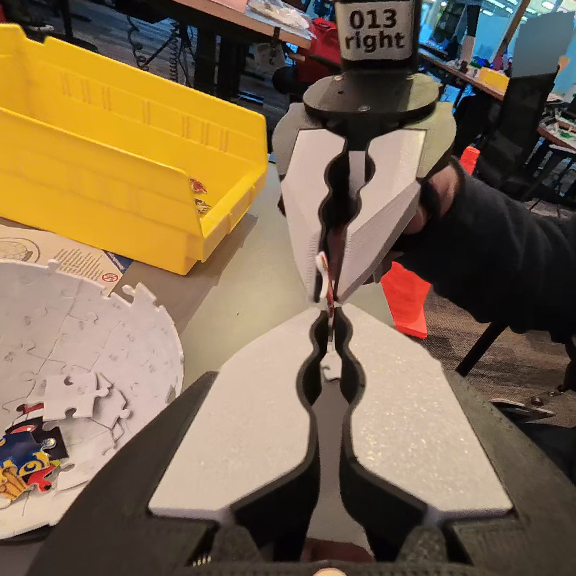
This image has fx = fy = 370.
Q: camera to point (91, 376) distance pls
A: 22.6 centimeters
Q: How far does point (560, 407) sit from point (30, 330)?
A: 171.4 centimeters
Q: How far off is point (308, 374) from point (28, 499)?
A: 17.4 centimeters
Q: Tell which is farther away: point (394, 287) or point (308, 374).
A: point (394, 287)
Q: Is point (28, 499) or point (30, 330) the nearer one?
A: point (28, 499)
